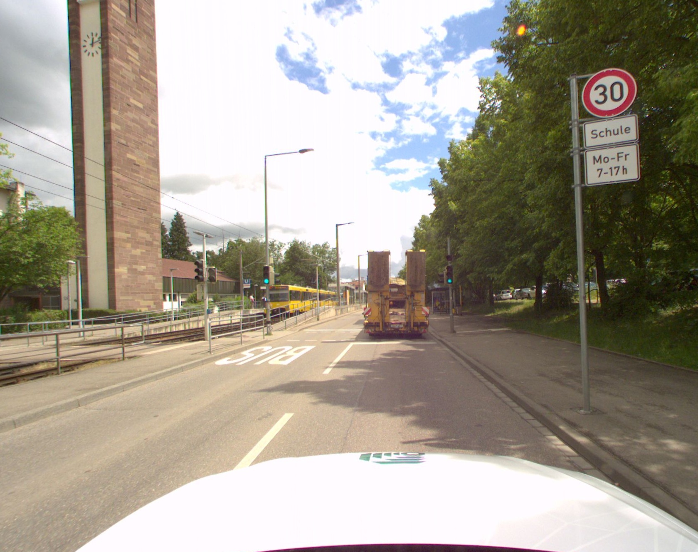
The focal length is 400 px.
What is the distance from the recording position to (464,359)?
9850mm

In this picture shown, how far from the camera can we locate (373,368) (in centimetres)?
881

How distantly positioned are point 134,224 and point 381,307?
99.3 feet

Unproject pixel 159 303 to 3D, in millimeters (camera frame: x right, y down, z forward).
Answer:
(-17426, 2609, 39333)

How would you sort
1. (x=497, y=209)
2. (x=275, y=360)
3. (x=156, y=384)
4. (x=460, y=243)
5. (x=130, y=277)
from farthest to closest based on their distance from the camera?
(x=130, y=277), (x=460, y=243), (x=497, y=209), (x=275, y=360), (x=156, y=384)

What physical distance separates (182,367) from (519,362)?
24.5 ft

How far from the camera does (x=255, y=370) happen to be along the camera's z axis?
9.12 meters

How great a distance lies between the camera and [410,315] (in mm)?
15215

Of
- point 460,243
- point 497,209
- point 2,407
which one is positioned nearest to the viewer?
point 2,407

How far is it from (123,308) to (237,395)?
110 feet

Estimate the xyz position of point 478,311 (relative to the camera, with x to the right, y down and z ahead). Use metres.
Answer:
(11.20, 3.03, 33.48)

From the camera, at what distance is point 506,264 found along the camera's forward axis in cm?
1646

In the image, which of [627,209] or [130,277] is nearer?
[627,209]

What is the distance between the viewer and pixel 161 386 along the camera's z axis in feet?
25.0

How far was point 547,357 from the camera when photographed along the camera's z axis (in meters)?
8.76

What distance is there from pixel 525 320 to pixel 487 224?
18.0ft

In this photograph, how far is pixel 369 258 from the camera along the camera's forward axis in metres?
15.3

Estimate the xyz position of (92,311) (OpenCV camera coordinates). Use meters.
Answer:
(-20.03, 2.84, 33.82)

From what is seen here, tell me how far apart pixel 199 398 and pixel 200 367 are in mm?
3382

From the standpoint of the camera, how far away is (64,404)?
240 inches

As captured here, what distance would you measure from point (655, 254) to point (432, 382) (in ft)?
33.0

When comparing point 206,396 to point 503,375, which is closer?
point 206,396
